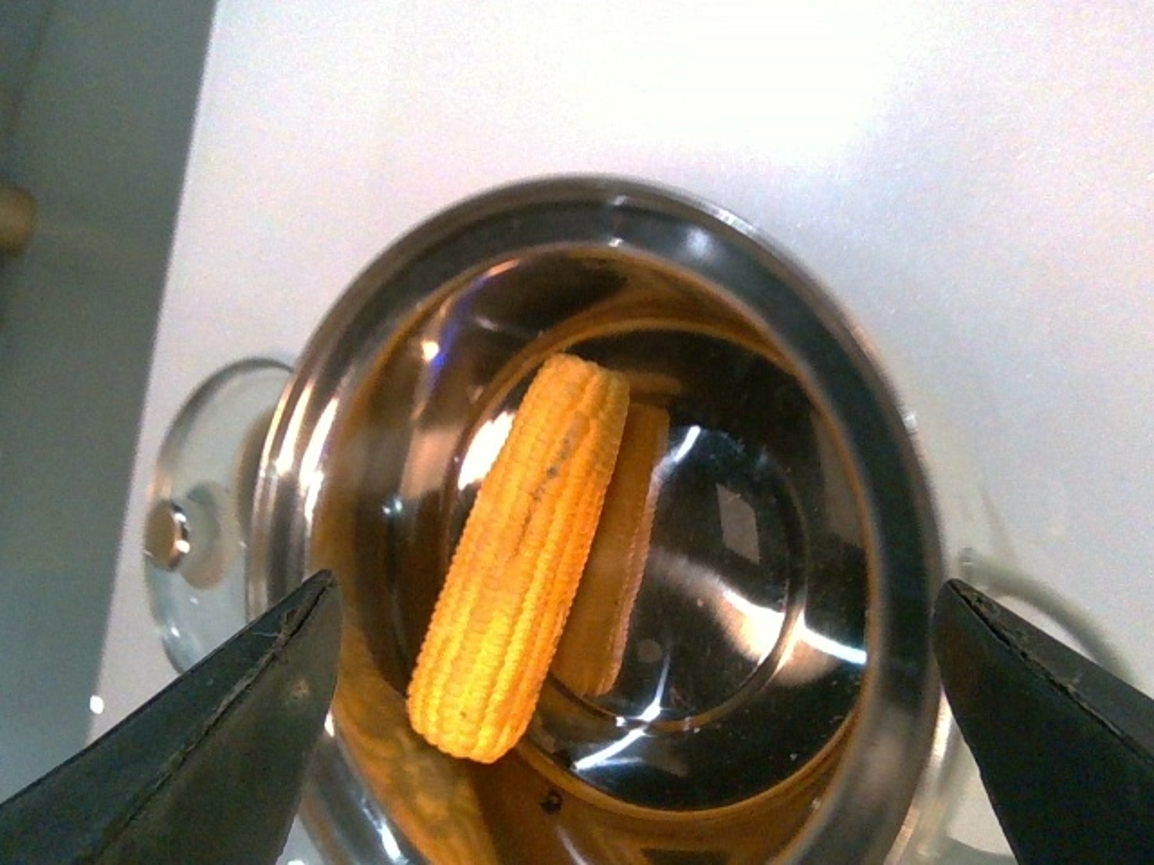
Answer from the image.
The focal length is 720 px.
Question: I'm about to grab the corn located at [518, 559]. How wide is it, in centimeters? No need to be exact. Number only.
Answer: 5

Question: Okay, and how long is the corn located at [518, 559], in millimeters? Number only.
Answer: 157

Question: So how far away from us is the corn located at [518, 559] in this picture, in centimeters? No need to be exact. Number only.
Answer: 27

